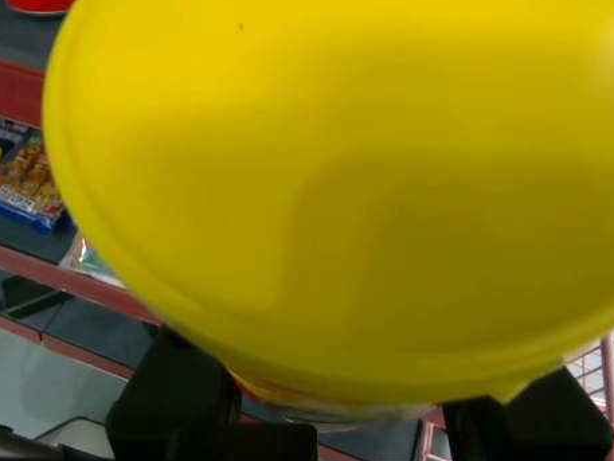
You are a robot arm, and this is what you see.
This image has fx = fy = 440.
Does pixel (49, 313) appear closer to the camera than pixel (28, 38) in this picture?
=> No
Say the depth of pixel (6, 71). Use centimeters.
=> Roughly 28.5 centimetres from the viewpoint.
Distance of pixel (53, 387) from the lens, in centimeters?
=> About 107.2 centimetres.
What's the spatial distance between pixel (28, 38) and pixel (49, 313), in centimeters?
=> That's roughly 91.5 centimetres.
Calculate the distance from pixel (88, 274) to pixel (46, 304). Use centimeters.
=> I'd say 49.5 centimetres.
what is distance of pixel (46, 304) to the camera
Use centimeters.
=> Roughly 103.6 centimetres from the viewpoint.
What distance separates pixel (31, 54) from the camera, in centimeters?
=> 28.8 centimetres.
i need the depth for pixel (88, 274)
Use centimeters.
=> Roughly 65.4 centimetres.
